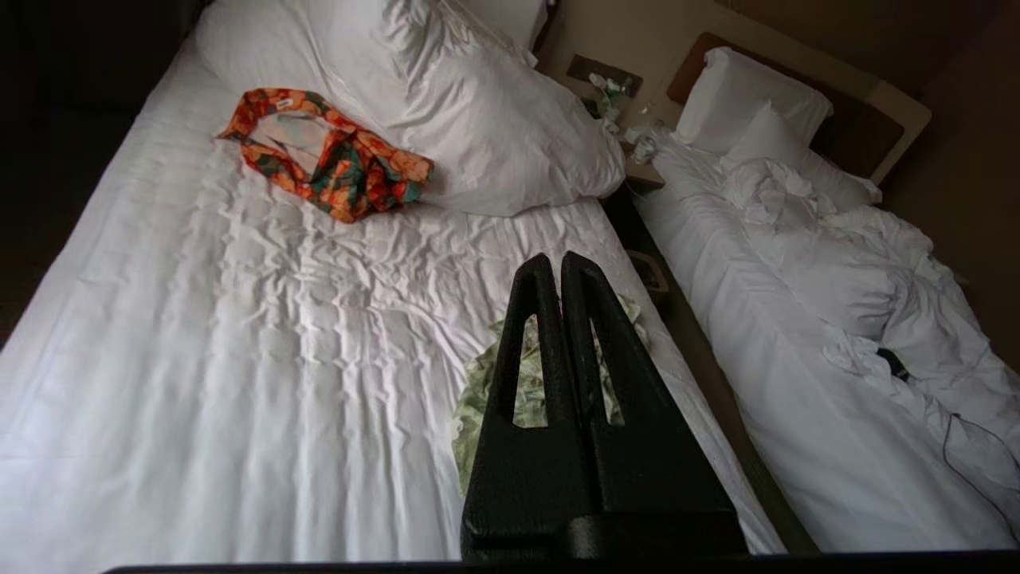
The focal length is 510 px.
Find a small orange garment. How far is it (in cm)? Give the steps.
Position in the image: (370, 176)
Endpoints: (238, 105), (405, 203)
Span in the image = √((405 - 238)² + (203 - 105)²) = 194 px
Physical span ≈ 42.7 cm
Distance from the camera = focal length × physical span / span in the image = 510 × 42.7 / 194 = 112.3 cm
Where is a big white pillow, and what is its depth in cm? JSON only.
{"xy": [462, 106], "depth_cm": 116.8}
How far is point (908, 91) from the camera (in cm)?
272.2
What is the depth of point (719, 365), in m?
1.685
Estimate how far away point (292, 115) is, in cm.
111.9
